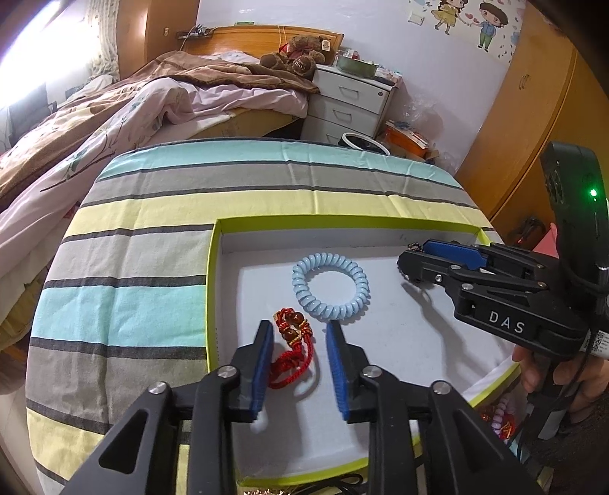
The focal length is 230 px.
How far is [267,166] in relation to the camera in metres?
0.247

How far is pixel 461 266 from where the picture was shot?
12.3cm

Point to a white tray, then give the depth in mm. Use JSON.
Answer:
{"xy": [380, 232], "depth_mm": 187}

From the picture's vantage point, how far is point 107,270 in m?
0.133

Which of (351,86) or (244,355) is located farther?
(351,86)

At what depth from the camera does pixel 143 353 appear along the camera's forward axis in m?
0.110

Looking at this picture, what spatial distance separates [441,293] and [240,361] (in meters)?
0.178

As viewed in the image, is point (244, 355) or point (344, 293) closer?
point (244, 355)

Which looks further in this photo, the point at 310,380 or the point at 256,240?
the point at 256,240

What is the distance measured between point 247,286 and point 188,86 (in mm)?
794

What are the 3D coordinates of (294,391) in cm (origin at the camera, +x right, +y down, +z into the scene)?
(-0.4, 7.0, 11.8)

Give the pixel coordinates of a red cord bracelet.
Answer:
(292, 335)

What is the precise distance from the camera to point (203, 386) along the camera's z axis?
0.222ft

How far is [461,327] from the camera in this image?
0.540ft

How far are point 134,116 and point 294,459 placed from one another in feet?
2.123

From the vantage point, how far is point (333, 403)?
117 millimetres

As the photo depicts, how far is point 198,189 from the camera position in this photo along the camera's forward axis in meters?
0.206

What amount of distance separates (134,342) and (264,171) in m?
0.206

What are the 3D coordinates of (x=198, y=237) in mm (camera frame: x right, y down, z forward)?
(-82, -23, 171)
